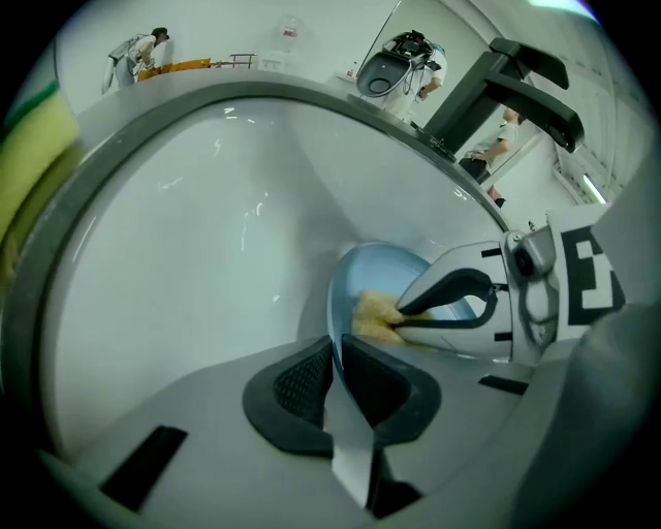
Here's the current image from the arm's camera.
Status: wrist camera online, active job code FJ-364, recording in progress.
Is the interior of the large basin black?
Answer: No, it is white.
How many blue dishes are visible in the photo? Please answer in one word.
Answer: One
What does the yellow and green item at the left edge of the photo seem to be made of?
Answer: It seems to be made of a soft, sponge-like foam.
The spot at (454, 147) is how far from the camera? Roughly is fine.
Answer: about 14 cm
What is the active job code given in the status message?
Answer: The active job code is FJ-364.
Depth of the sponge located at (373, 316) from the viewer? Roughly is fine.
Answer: about 14 cm
